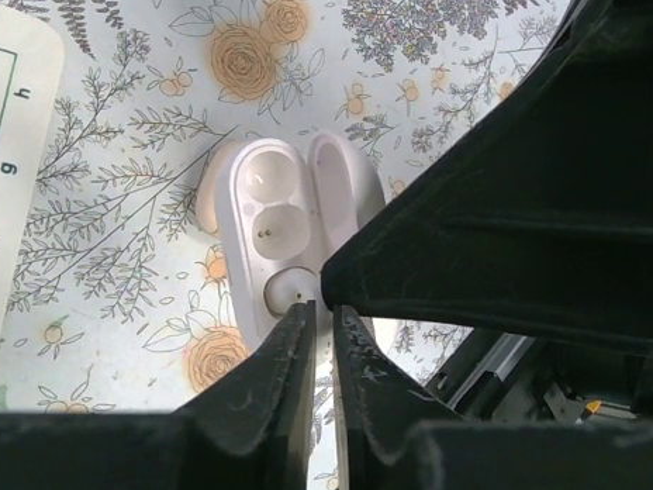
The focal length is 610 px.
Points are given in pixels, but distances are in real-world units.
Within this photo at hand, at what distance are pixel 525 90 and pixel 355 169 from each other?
1.76 inches

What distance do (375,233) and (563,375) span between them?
14.34 inches

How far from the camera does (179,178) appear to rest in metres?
0.327

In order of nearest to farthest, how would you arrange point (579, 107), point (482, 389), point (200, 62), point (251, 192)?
1. point (579, 107)
2. point (251, 192)
3. point (200, 62)
4. point (482, 389)

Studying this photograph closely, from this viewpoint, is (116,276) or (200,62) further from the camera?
(200,62)

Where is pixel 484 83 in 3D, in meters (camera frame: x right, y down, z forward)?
(0.117, -0.119, 0.445)

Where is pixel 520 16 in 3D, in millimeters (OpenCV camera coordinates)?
(150, -178, 466)

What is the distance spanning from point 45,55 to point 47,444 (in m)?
0.308

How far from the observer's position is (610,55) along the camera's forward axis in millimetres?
115

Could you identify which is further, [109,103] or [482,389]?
[482,389]

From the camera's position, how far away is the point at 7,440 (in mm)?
33

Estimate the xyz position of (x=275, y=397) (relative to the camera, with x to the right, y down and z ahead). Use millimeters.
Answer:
(-7, 22, 87)

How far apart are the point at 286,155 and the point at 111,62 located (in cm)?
19.6

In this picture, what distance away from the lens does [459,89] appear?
1.417ft

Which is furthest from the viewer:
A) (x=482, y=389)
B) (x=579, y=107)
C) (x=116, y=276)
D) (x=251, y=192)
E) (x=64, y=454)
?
(x=482, y=389)

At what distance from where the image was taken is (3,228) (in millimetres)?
283

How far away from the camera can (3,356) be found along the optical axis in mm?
282

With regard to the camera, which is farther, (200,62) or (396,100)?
(396,100)

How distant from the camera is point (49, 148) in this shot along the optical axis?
296 millimetres

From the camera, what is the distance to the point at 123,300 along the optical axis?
310 millimetres

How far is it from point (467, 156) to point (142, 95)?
0.766 ft

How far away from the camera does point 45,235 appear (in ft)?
0.961

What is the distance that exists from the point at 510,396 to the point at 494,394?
11 millimetres
